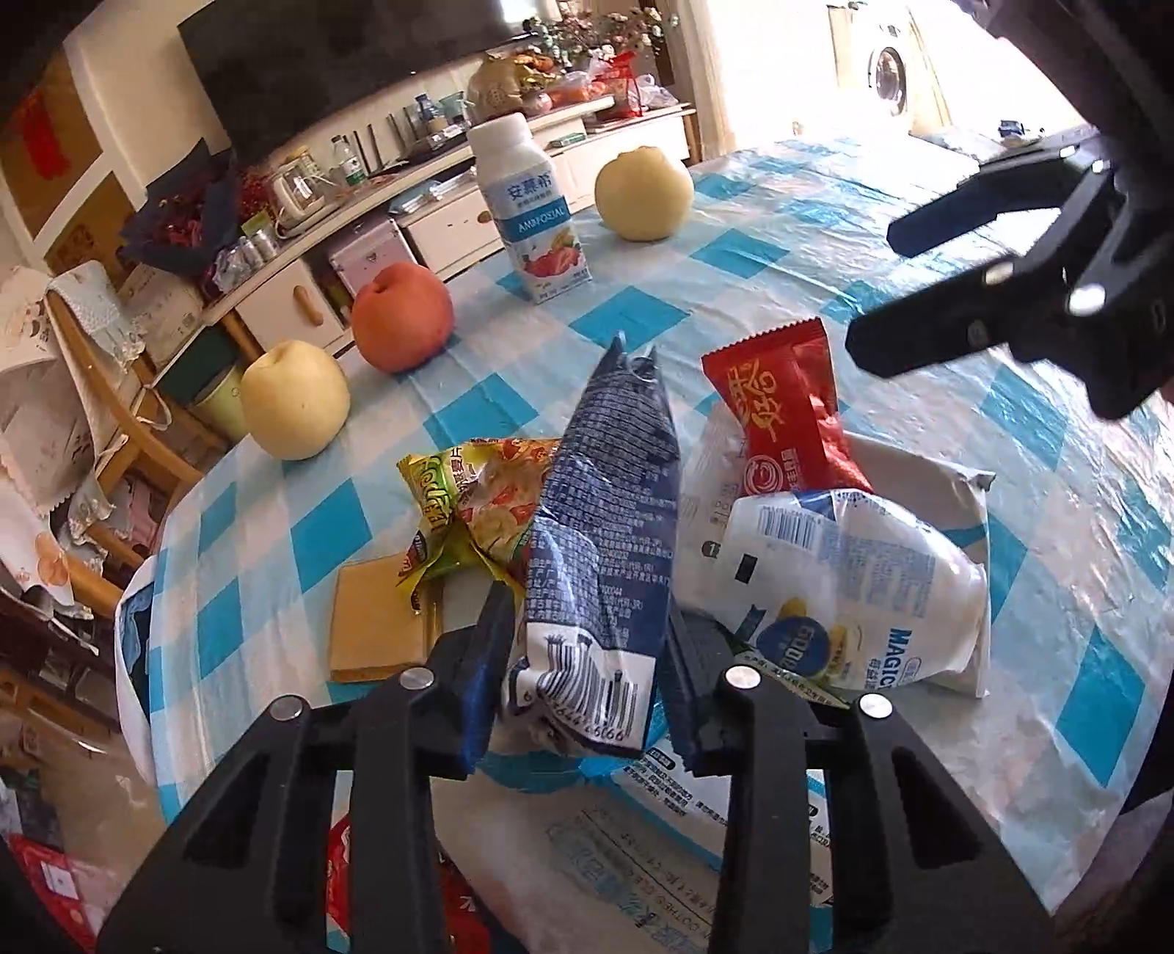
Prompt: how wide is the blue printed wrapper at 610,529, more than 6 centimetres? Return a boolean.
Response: false

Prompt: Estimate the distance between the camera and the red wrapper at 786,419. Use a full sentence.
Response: From the lens, the red wrapper at 786,419 is about 14.7 centimetres away.

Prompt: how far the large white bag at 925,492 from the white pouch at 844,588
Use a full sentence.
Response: The actual distance between the large white bag at 925,492 and the white pouch at 844,588 is close to 6.0 centimetres.

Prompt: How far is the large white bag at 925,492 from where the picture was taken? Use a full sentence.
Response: The scene depth at the large white bag at 925,492 is 13.1 centimetres.

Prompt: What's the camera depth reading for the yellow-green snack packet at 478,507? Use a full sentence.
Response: Looking through the camera, the yellow-green snack packet at 478,507 is about 18.0 centimetres away.

